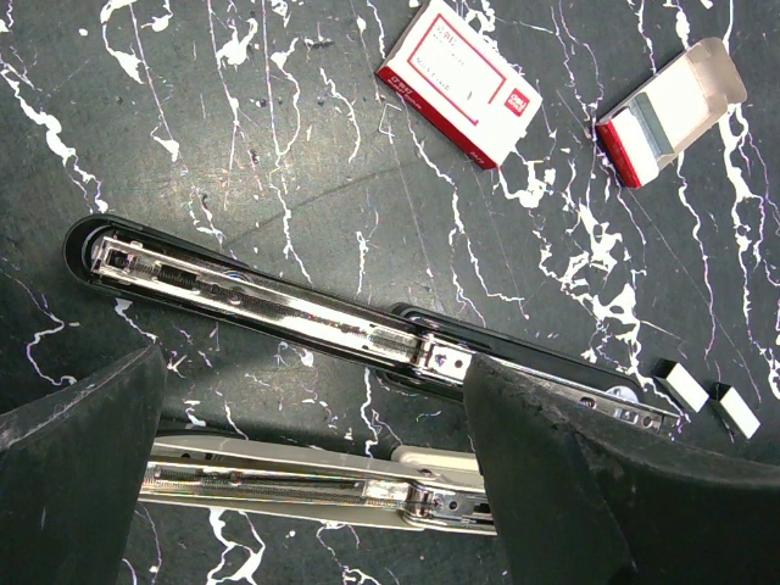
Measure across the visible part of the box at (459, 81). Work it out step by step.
True size: about 6.9 cm
Endpoints: (404, 33), (520, 135)
Apparent size = sqrt((520 - 404)^2 + (135 - 33)^2) = 154 px
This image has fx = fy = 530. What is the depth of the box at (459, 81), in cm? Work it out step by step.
Depth = focal length * true size / apparent size = 530 * 6.9 / 154 = 23.7 cm
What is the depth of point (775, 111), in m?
0.291
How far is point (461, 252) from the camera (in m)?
0.248
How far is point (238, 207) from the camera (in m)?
0.218
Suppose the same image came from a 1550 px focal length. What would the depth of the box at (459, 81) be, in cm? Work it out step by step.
Depth = focal length * true size / apparent size = 1550 * 6.9 / 154 = 69.4 cm
